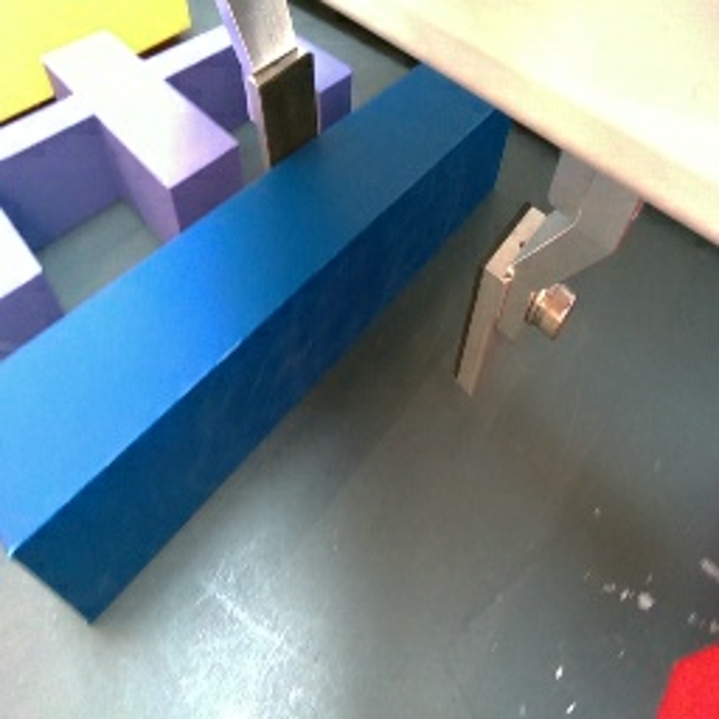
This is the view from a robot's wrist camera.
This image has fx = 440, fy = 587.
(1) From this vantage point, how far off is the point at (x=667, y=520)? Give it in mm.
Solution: 130
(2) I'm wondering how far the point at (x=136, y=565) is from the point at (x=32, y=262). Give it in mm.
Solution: 75
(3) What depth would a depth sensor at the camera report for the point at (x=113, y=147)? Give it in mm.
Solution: 170
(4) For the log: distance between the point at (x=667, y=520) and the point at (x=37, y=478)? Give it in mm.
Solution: 166
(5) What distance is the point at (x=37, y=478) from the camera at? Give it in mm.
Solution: 90
